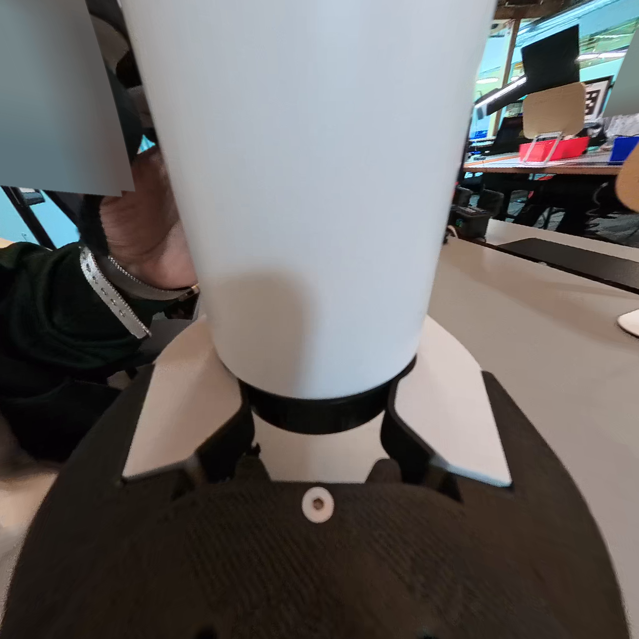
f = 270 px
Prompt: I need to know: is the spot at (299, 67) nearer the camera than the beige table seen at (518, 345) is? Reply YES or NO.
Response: YES

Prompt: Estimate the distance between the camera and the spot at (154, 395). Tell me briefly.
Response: Estimated at 7.7 centimeters.

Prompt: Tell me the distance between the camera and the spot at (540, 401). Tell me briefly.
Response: It's roughly 23.6 centimeters from the lens.

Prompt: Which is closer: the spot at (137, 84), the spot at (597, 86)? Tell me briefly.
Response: It's the spot at (137, 84).

